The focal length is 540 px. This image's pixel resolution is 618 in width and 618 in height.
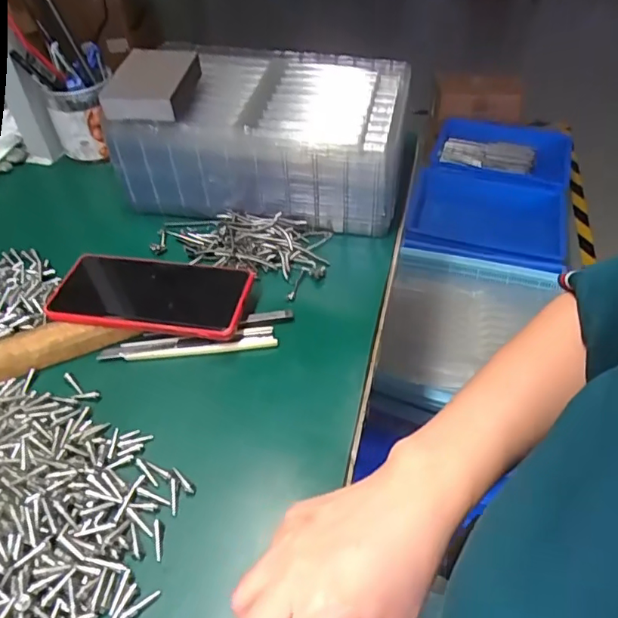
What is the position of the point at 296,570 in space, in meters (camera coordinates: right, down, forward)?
(-0.006, 0.125, 0.257)

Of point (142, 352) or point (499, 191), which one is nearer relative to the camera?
point (142, 352)

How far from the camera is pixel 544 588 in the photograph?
0.19 m

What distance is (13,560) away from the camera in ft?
1.01

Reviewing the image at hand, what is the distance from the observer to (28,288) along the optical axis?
0.47m

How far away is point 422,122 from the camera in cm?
188.8

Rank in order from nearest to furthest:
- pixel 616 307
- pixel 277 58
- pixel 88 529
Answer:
pixel 616 307
pixel 88 529
pixel 277 58

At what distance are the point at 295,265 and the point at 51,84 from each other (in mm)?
318

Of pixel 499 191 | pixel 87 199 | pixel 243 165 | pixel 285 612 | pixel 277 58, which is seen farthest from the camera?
pixel 499 191

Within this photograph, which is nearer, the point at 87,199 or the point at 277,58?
the point at 277,58

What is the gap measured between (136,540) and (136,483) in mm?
36

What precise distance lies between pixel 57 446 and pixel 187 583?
0.442 feet

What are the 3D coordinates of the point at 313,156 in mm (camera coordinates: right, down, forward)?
(4, -133, 465)

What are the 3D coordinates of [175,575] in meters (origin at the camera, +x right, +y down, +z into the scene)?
(-0.080, 0.159, 0.321)

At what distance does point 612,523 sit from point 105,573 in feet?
0.89

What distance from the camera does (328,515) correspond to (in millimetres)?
282

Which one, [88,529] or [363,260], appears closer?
[88,529]

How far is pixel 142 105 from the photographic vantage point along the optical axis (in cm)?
47.1

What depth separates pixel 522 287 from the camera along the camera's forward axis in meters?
0.83

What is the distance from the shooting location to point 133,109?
0.47 metres

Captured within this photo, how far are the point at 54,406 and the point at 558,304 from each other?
366 mm

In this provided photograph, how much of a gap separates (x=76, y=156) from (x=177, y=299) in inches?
13.35

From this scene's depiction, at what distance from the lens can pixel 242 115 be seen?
48.1 centimetres
